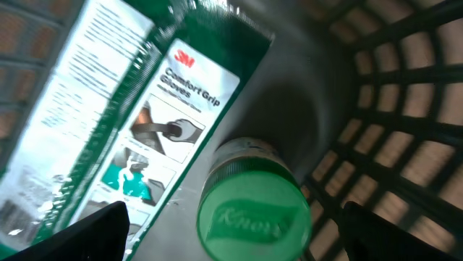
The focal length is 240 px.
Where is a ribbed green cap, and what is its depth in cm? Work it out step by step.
Position in the image: (253, 222)
Opposite edges: (199, 209), (308, 209)
Span in pixels = 308 − 199 = 109 px
Actual span ≈ 5.6 cm
Distance from the camera = focal length × actual span ÷ span in pixels = 240 × 5.6 ÷ 109 = 12.3 cm
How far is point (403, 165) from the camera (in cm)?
12.9
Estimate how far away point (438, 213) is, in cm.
10.3
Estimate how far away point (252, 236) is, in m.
0.12
